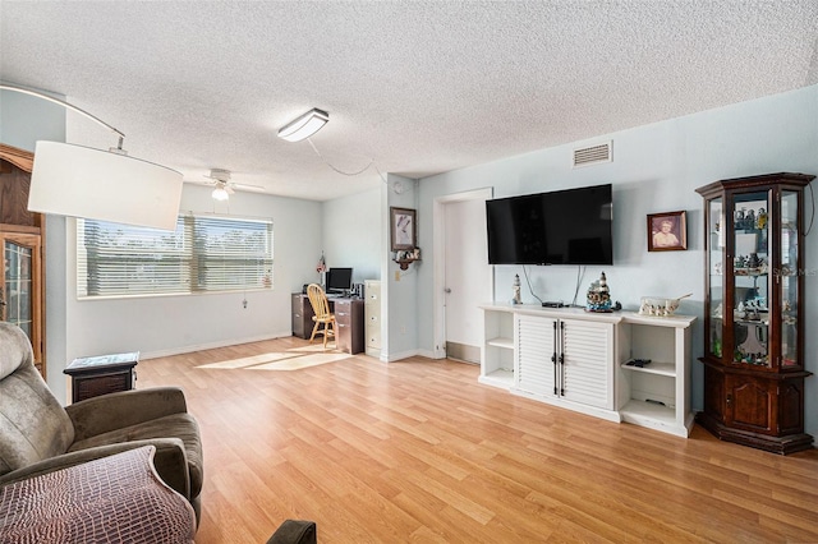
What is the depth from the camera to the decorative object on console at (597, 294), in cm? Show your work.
Opposite edges: (602, 271), (601, 312)
True size across the line of sight ≈ 37.3 cm
Size in the image = √((602 - 601)² + (312 - 271)²) = 41 px
Focal length ≈ 360 px
Depth = focal length · true size / size in the image = 360 · 37.3 / 41 = 327.5 cm
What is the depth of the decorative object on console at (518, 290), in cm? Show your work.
Opposite edges: (515, 273), (518, 305)
True size across the line of sight ≈ 34.6 cm
Size in the image = √((518 - 515)² + (305 - 273)²) = 32 px
Depth = focal length · true size / size in the image = 360 · 34.6 / 32 = 389.2 cm
